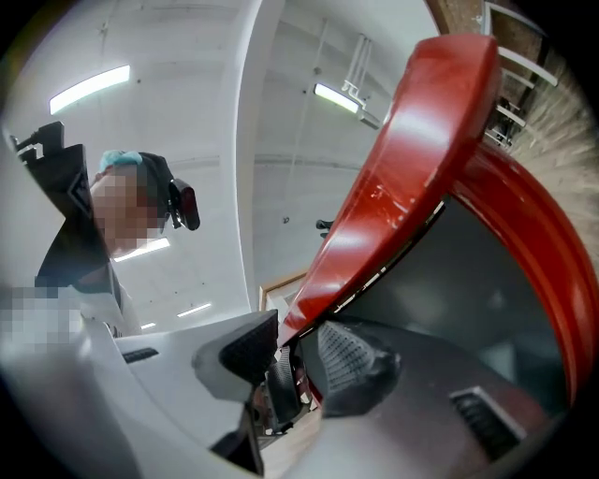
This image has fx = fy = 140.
Operator: Give me the depth of the point at (270, 139). Measure in metres.
Robot: About 2.40 metres
Operator: Give me the depth of the point at (224, 315). Measure in metres.
Robot: About 4.90 metres
Operator: Give me the depth of the point at (267, 267). Measure in metres.
Robot: About 5.34 metres
Operator: Give me the depth of the point at (183, 254). Measure in metres.
Robot: About 3.01 metres
